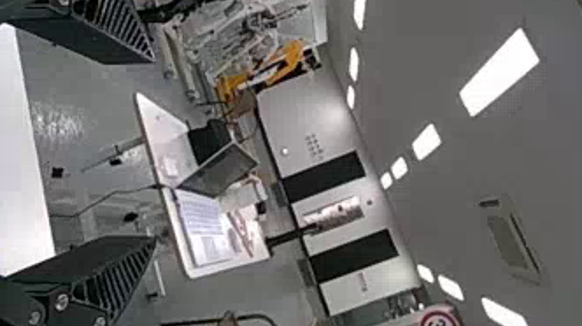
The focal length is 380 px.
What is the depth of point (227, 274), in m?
3.685
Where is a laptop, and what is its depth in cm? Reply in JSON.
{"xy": [209, 232], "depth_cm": 130.4}
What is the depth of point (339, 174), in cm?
878.3
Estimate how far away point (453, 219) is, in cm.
540.8
